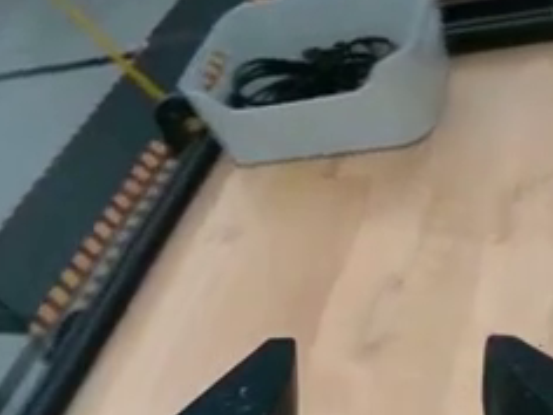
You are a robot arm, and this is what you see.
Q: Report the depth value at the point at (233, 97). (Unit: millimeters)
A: 638 millimeters
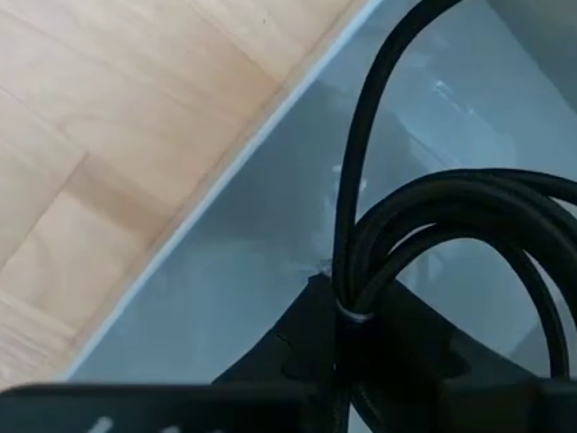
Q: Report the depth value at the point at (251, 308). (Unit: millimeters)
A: 138 millimeters
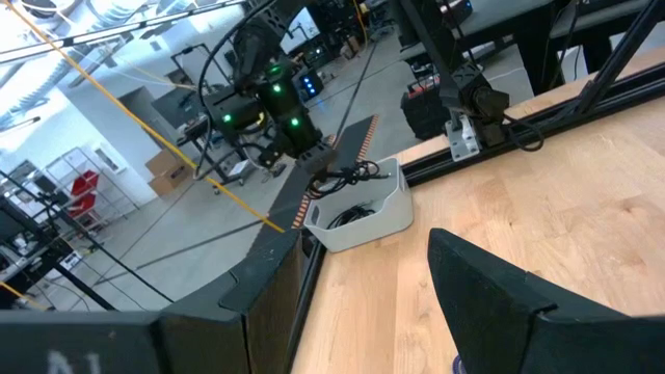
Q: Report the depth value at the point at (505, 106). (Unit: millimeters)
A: 596 millimeters
